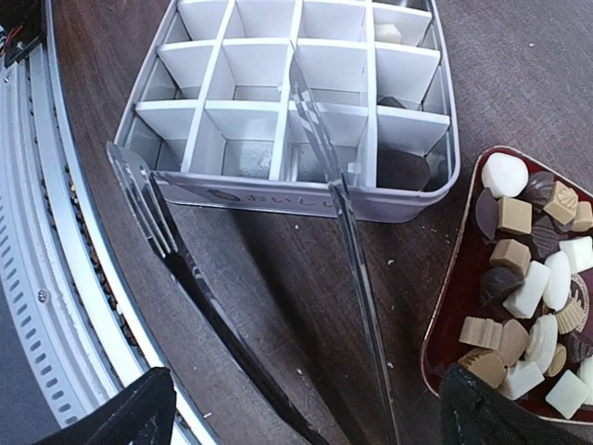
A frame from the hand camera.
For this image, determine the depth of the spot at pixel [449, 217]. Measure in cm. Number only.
19.0
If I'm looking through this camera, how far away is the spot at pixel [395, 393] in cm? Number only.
16.9
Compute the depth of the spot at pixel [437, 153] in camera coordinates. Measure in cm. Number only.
16.6
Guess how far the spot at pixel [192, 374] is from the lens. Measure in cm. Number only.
17.6
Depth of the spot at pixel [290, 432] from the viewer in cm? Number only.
16.7
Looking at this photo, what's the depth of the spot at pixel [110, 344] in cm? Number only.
18.0
